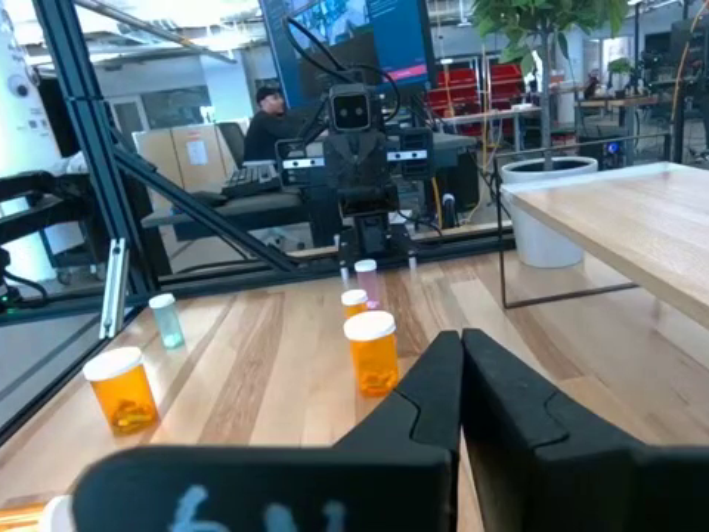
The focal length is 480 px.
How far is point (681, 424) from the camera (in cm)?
35.2
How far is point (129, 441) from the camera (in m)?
0.413
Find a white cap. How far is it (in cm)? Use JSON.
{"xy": [371, 325], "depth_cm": 42.4}
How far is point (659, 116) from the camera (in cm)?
434.8
